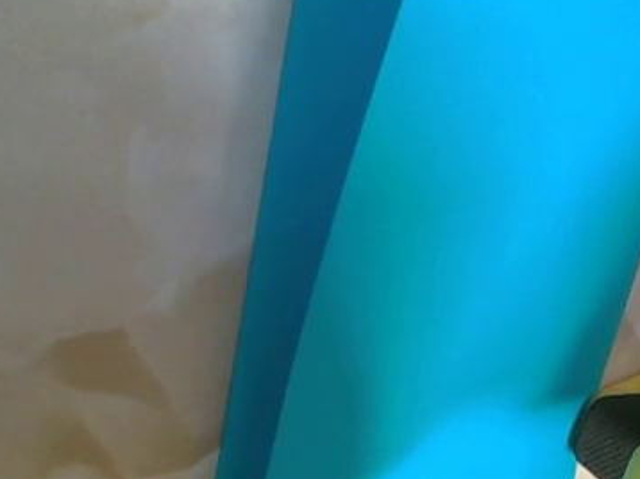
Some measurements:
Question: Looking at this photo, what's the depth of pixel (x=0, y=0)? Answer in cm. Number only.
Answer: 6.7

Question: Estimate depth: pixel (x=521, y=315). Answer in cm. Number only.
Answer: 12.3

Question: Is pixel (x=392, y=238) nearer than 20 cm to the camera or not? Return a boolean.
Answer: true

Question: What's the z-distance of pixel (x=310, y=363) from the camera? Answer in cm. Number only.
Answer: 9.2

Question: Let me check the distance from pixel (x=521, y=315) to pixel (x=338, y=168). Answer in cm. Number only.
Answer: 5.2

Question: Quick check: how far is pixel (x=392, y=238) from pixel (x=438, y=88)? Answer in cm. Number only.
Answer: 2.1

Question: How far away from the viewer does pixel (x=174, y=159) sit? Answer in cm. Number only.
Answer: 8.0

